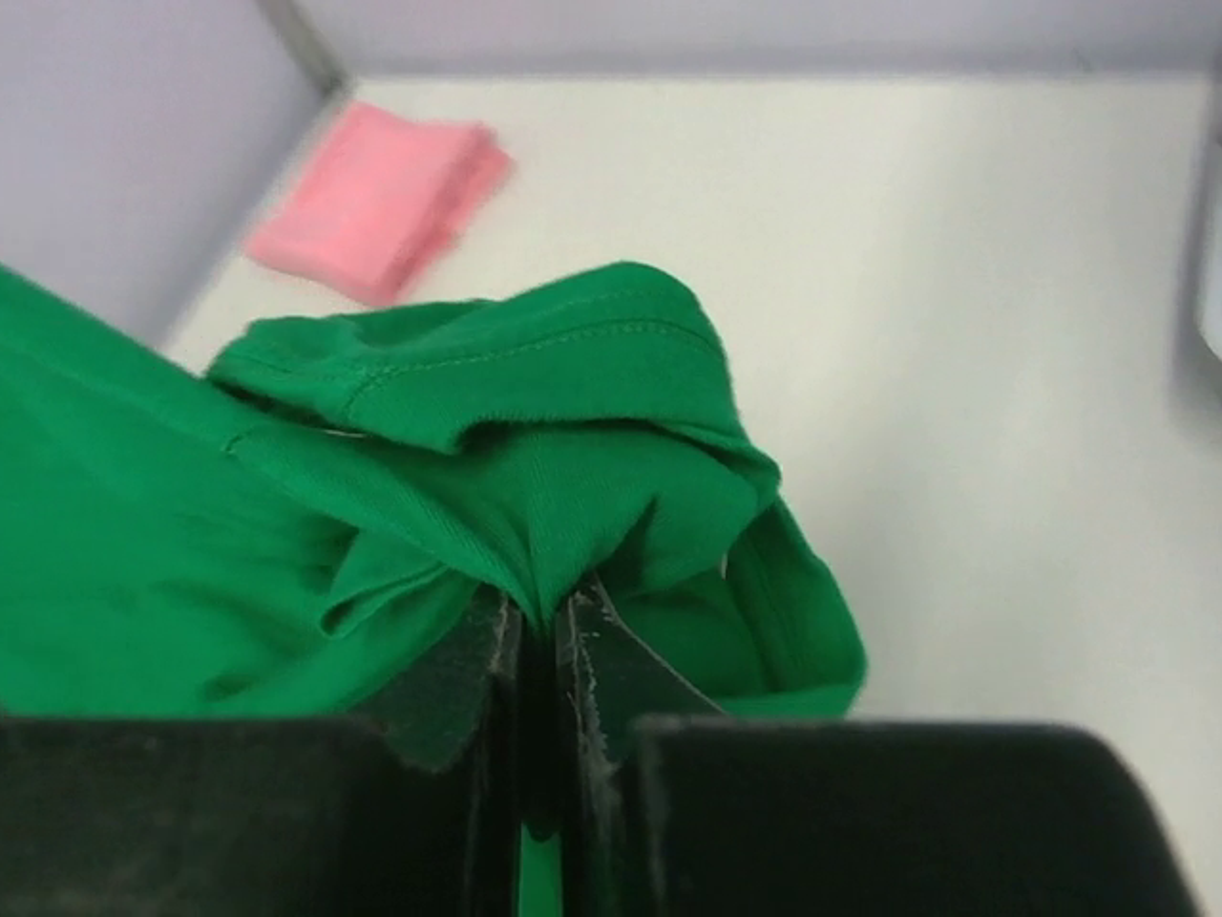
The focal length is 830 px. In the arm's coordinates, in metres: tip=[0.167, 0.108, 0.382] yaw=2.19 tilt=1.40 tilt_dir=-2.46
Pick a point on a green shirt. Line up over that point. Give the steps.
Green shirt: pixel (531, 440)
Going straight down, the gripper lands at: (541, 569)
Offset right in the picture ≈ 0.005 m
Offset up in the picture ≈ 0.016 m
Picture right, in the arm's axes = (cos(yaw), sin(yaw)) = (cos(2.19), sin(2.19)) = (-0.580, 0.814)
Picture up, in the arm's axes = (-sin(yaw), cos(yaw)) = (-0.814, -0.580)
Move = offset right × picture right + offset up × picture up = 0.005 × (-0.580, 0.814) + 0.016 × (-0.814, -0.580) = (-0.016, -0.005) m
Target = tip + move = (0.167, 0.108) + (-0.016, -0.005) = (0.151, 0.103) m
Distance to move = √((-0.016)² + (-0.005)²) = 0.017 m
Lined up already (within 0.02 m)? 0.017 < 0.02, so yes
